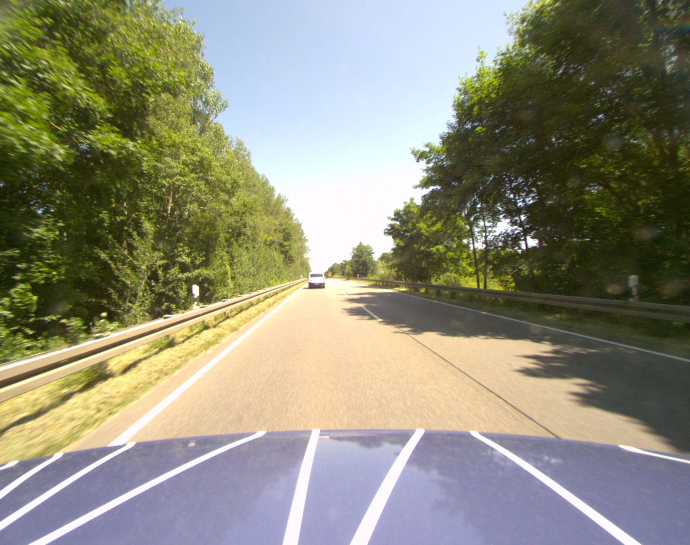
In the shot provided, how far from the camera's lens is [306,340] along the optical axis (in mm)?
7613

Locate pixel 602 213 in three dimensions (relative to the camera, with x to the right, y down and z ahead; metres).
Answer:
(9.59, -2.19, 12.60)

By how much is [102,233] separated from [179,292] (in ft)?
12.1

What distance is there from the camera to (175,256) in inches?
493

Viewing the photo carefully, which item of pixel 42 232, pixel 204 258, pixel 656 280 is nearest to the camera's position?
pixel 42 232

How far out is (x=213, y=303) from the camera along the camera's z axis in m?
16.4

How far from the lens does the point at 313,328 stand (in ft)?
30.6

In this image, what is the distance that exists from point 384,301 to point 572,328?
927 centimetres

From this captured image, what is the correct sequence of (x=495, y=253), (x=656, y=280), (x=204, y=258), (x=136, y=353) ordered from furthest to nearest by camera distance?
1. (x=495, y=253)
2. (x=204, y=258)
3. (x=656, y=280)
4. (x=136, y=353)

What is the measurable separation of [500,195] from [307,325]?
13.0m

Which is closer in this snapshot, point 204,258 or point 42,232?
point 42,232

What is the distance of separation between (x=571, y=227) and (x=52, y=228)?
629 inches

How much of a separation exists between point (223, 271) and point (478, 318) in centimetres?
1278

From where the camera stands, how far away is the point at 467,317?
36.3ft

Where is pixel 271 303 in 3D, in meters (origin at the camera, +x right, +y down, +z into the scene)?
(-4.08, 1.67, 16.47)

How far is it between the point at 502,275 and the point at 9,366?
2124 centimetres

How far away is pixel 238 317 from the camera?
1122 centimetres

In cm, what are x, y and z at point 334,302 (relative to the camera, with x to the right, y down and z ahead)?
(-65, 168, 1712)

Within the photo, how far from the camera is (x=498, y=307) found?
1282cm

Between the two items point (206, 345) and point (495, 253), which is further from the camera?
point (495, 253)

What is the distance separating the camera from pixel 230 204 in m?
15.8

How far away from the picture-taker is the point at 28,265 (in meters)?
6.07
